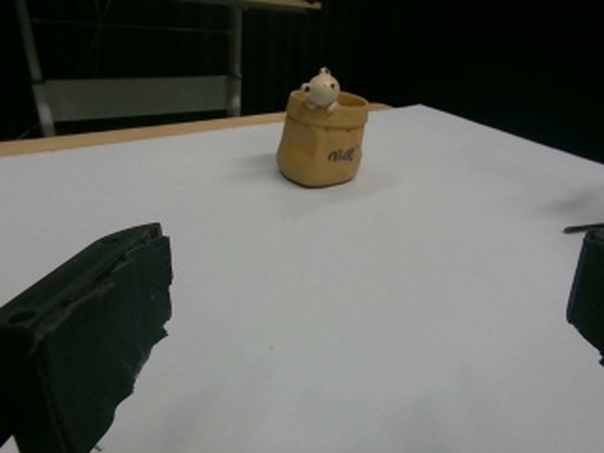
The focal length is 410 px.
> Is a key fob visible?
No
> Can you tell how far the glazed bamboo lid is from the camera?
I don't see the glazed bamboo lid anywhere in the frame.
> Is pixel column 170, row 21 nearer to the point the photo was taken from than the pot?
No
